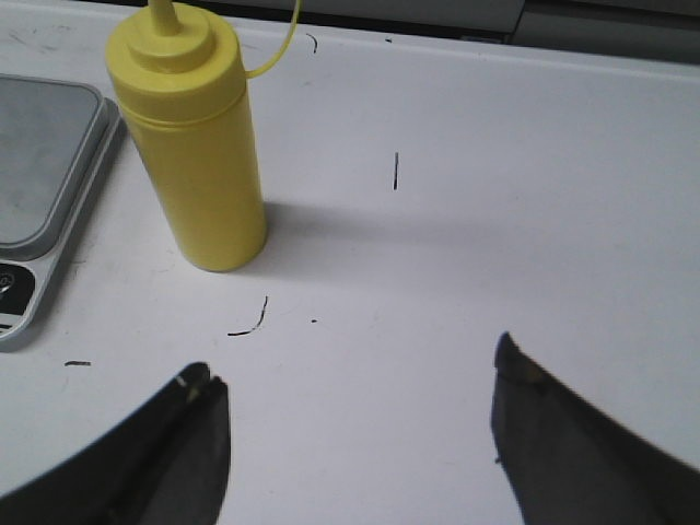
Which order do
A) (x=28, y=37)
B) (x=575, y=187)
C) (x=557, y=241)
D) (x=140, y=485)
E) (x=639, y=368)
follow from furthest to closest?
(x=28, y=37)
(x=575, y=187)
(x=557, y=241)
(x=639, y=368)
(x=140, y=485)

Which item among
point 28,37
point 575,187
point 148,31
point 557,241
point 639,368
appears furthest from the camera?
point 28,37

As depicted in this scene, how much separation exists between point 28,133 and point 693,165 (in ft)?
1.69

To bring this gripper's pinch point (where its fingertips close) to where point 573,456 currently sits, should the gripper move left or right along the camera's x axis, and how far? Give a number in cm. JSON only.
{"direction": "right", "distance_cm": 3.0}

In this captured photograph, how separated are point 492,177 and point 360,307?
0.522 feet

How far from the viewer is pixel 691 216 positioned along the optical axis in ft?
1.39

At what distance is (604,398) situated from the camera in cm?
34.3

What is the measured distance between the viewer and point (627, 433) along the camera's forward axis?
81mm

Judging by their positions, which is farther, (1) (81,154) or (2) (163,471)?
(1) (81,154)

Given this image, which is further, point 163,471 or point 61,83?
point 61,83

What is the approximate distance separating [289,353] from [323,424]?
0.164 feet

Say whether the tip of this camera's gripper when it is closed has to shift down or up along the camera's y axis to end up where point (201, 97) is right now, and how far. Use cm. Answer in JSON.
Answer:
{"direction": "up", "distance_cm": 10.1}

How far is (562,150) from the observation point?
0.45 meters

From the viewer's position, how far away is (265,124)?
0.45m

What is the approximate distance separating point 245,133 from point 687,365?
318mm

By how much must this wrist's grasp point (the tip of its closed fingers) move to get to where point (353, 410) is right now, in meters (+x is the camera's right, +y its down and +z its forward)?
(0.001, 0.067, 0.215)

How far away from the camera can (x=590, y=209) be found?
42.2 centimetres

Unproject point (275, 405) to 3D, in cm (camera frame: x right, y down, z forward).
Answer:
(-4.4, 9.5, 33.1)

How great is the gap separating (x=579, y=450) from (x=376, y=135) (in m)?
0.39

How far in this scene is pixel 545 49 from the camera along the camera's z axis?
0.51m

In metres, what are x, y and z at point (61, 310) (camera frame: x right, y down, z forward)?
(-0.185, 0.039, 0.353)

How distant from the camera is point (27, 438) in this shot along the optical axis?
0.31 m

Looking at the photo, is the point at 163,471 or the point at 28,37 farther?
the point at 28,37

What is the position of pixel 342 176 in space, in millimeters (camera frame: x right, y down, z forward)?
(-3, -58, 425)

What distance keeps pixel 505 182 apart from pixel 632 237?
102 millimetres

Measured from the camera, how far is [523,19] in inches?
19.79

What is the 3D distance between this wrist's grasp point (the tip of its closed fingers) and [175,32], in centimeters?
19.5
